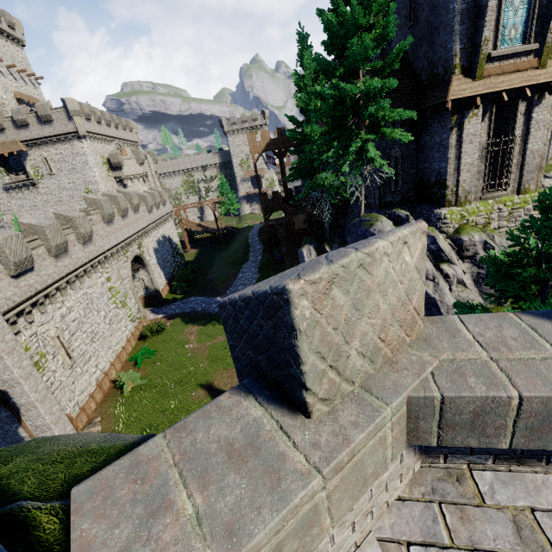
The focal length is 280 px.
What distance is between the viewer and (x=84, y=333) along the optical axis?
1838 cm

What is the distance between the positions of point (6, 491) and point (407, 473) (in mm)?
3472

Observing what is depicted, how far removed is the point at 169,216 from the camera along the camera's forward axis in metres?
40.0

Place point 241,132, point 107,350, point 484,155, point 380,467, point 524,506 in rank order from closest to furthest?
point 380,467, point 524,506, point 484,155, point 107,350, point 241,132

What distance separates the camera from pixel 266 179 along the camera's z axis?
2783 inches

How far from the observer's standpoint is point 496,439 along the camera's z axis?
1.90 meters

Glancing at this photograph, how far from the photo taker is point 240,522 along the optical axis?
1350 millimetres

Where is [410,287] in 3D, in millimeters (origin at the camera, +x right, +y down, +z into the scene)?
(1030, 89, 2119)

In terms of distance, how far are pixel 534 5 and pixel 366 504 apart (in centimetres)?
2171

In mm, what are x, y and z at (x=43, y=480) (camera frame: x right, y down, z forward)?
(-2142, 1887, 2543)

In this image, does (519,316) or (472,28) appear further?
(472,28)

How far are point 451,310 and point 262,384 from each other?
15.3 metres

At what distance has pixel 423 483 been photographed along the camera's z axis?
229 cm

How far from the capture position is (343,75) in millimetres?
12695

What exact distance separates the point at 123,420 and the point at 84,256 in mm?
11135

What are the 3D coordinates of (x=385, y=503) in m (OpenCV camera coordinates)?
(0.84, 1.74, 2.11)

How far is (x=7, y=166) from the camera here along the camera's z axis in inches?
1453

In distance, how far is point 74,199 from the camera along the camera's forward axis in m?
38.7

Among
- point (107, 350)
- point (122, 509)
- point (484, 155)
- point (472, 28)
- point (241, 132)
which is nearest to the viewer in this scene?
point (122, 509)

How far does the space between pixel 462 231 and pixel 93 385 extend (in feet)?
80.8

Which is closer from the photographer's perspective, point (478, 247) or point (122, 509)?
point (122, 509)

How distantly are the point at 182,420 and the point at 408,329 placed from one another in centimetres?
188

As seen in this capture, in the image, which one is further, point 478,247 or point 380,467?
point 478,247
